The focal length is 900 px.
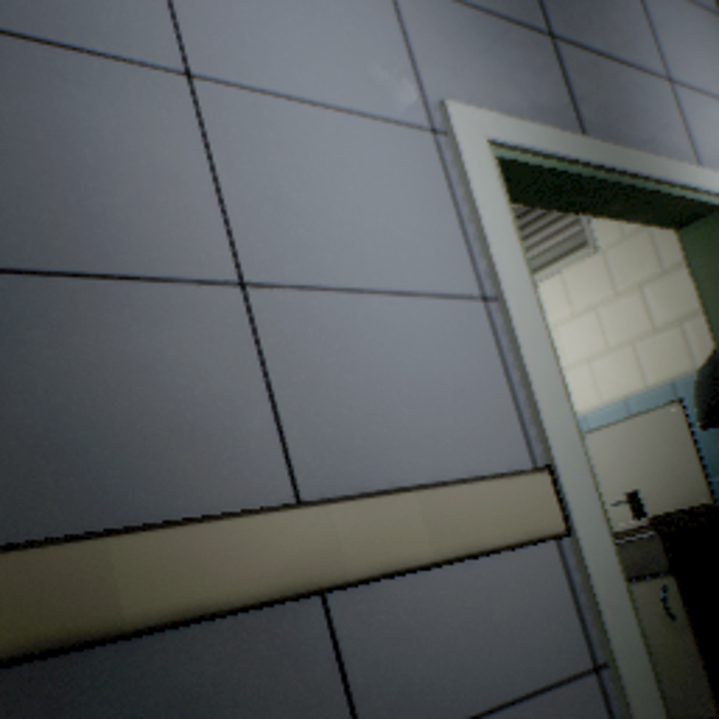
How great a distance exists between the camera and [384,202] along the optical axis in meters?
2.31

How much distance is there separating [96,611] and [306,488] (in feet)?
1.87

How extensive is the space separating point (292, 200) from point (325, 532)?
788 millimetres

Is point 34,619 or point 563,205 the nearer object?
point 34,619

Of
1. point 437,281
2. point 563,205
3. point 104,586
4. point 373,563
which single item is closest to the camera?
point 104,586

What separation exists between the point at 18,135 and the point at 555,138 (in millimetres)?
1832

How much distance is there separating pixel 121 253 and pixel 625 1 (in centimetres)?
284

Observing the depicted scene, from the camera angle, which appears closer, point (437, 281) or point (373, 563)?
point (373, 563)

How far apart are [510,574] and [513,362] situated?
59cm

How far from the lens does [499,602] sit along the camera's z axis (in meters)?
2.06

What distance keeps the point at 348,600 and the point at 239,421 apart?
0.42 metres

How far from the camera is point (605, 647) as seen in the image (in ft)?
7.36

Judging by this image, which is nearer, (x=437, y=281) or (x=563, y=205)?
(x=437, y=281)

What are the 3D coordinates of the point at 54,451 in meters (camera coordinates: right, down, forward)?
(-0.51, 0.16, 1.43)

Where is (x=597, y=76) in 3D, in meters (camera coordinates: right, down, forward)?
(0.79, -0.95, 3.44)

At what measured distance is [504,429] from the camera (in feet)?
7.59

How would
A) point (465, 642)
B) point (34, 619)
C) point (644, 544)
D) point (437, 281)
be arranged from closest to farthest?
point (34, 619)
point (465, 642)
point (437, 281)
point (644, 544)

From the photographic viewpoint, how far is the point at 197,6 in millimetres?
2098

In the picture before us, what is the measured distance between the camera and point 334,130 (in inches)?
89.8

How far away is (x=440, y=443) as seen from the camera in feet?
6.96

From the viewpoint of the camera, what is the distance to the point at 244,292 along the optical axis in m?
1.87

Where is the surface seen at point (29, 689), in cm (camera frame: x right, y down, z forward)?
(-50, 50, 124)

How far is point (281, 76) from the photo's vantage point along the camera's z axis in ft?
7.26
